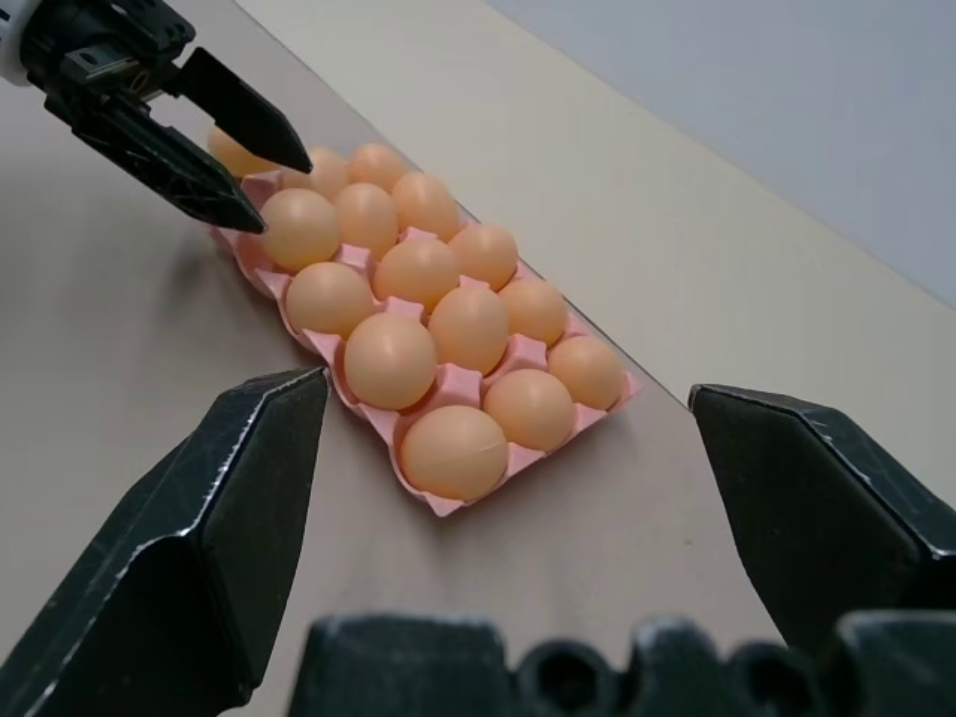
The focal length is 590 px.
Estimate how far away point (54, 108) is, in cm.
22.4
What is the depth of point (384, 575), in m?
0.229
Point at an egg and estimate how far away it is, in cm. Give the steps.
Position in the image: (453, 454)
Edge pixels: (405, 439), (506, 464)
Span in the image = √((506 − 405)² + (464 − 439)²) = 104 px
Physical span ≈ 4.2 cm
Distance from the camera = focal length × physical span ÷ span in the image = 590 × 4.2 ÷ 104 = 23.8 cm
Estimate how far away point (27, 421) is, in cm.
23.3
